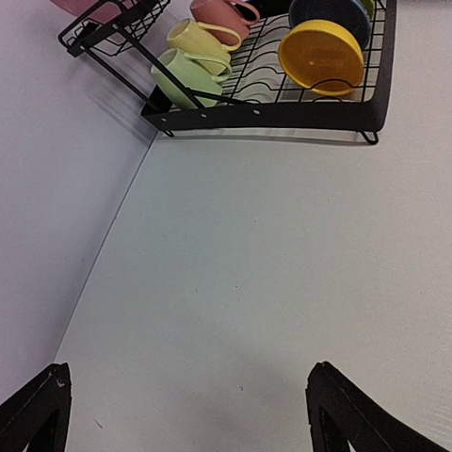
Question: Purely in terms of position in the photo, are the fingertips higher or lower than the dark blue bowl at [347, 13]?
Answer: Lower.

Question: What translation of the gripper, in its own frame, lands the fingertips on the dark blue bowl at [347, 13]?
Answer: 19.8 cm to the right, 18.8 cm up, 33.6 cm forward.

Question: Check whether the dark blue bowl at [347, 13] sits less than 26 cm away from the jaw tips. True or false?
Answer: False.

